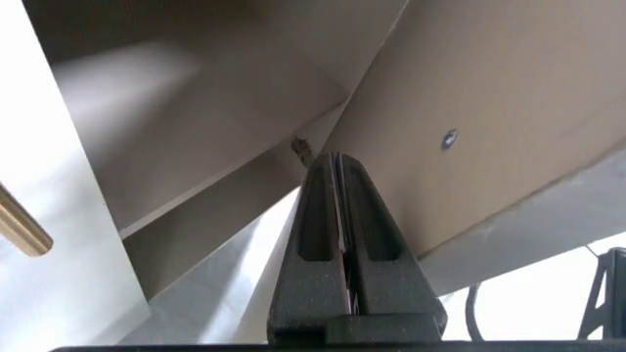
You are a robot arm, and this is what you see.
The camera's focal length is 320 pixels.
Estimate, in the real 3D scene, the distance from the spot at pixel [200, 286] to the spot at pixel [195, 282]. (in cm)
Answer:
1.3
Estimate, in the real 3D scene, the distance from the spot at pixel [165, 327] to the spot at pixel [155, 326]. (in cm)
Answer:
2.0
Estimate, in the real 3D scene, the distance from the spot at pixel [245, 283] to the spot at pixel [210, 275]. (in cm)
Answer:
8.0
